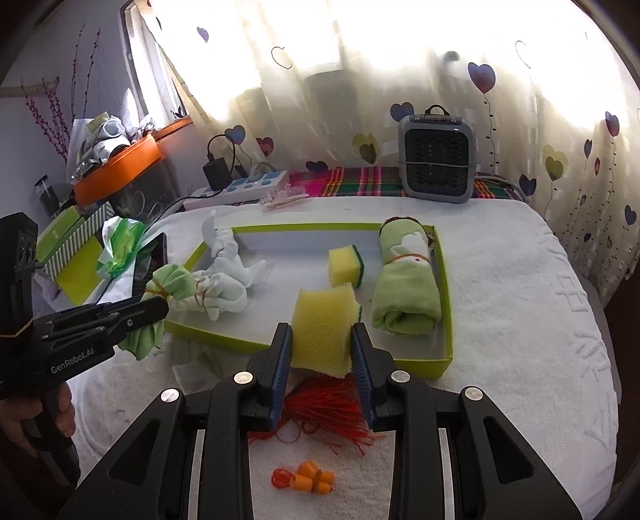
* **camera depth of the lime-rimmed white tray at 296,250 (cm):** 29
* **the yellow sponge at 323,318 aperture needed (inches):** 1
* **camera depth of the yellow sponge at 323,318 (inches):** 4
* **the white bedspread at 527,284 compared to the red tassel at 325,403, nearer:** red tassel
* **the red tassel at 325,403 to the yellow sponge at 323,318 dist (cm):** 7
